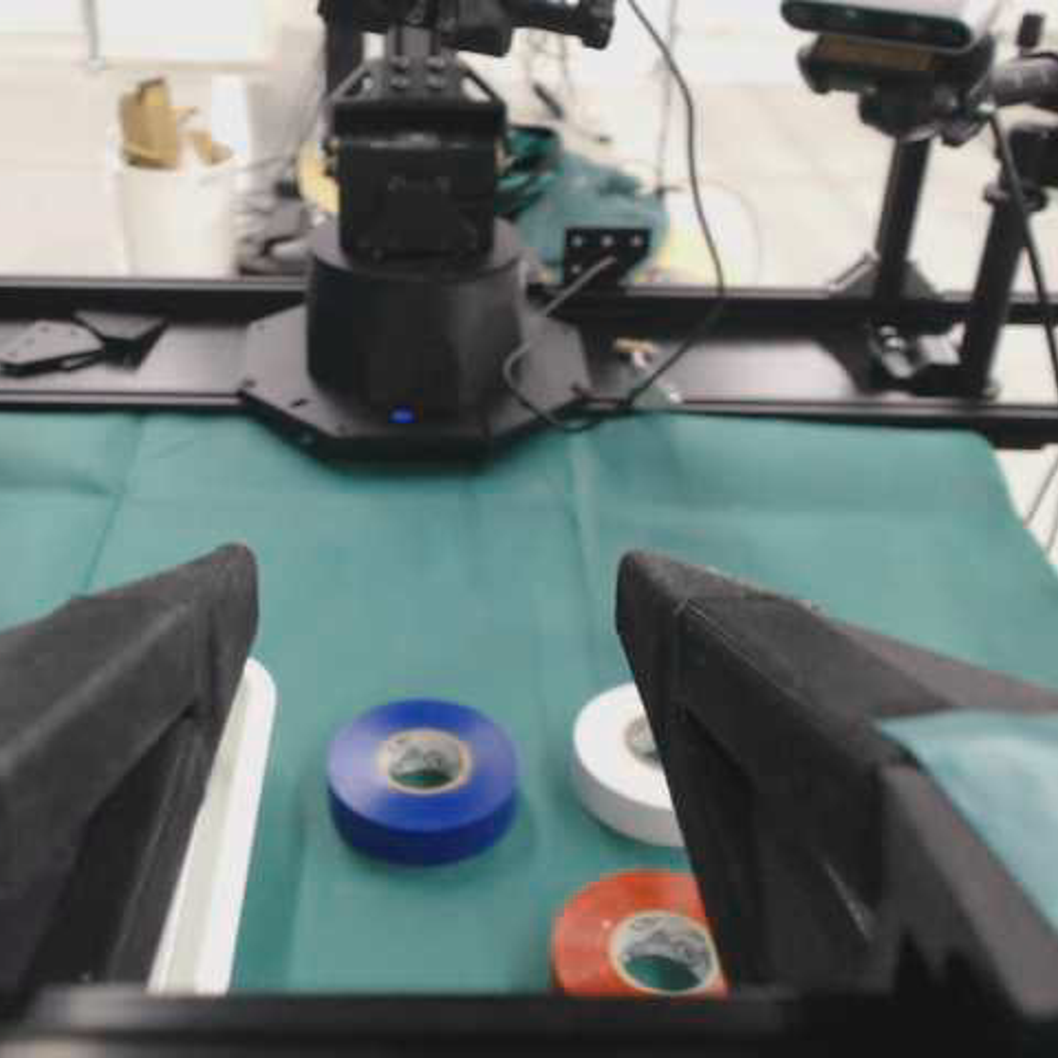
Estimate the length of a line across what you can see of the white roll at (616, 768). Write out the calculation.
Real size: about 6.1 cm
Opposite edges: (596, 697), (636, 839)
Apparent size = sqrt((636 - 596)^2 + (839 - 697)^2) = 148 px
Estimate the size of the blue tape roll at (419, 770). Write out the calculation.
Real size: about 7.1 cm
Opposite edges: (329, 781), (516, 781)
Apparent size = 516 - 329 = 187 px
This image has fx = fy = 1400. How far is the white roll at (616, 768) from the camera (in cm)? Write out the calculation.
Depth = focal length * real size / apparent size = 1400 * 6.1 / 148 = 57.7 cm
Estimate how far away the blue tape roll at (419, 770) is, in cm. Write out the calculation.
Depth = focal length * real size / apparent size = 1400 * 7.1 / 187 = 53.2 cm
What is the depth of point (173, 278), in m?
0.956
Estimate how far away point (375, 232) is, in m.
0.765
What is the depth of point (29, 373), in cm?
86.1
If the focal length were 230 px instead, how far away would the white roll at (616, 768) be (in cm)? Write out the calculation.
Depth = focal length * real size / apparent size = 230 * 6.1 / 148 = 9.5 cm
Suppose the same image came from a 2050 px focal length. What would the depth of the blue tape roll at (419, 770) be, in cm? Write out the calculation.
Depth = focal length * real size / apparent size = 2050 * 7.1 / 187 = 77.8 cm
